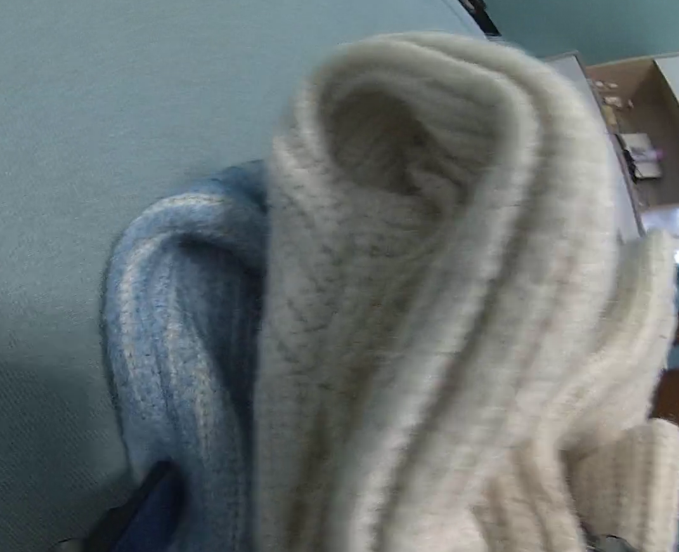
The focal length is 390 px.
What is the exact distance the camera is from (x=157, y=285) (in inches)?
3.72

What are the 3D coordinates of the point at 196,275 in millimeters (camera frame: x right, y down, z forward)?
(-37, -1, 98)

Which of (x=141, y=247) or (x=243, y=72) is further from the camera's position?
(x=243, y=72)

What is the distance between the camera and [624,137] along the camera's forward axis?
4.970 ft

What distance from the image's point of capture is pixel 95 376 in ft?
0.29

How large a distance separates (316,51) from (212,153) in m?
0.10

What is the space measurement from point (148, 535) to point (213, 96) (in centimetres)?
14.1

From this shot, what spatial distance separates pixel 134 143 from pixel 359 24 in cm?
18.4

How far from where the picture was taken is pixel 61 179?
8.6cm

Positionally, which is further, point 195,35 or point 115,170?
point 195,35

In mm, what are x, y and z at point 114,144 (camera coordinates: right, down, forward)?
(-67, -43, 100)

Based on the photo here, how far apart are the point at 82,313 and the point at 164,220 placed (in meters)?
0.03

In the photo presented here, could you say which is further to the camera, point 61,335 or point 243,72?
point 243,72

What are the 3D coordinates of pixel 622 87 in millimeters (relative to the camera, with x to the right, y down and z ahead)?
(1425, -1071, 1466)

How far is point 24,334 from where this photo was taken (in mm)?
73

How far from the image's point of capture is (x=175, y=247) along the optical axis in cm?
10.0

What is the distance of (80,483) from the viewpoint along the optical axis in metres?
0.08

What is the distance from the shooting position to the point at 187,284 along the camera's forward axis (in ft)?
0.32

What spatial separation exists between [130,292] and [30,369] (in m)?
0.03

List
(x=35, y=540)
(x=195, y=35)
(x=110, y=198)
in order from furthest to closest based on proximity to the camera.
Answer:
(x=195, y=35)
(x=110, y=198)
(x=35, y=540)

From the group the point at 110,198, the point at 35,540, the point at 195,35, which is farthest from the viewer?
the point at 195,35

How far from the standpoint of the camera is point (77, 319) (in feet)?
0.28
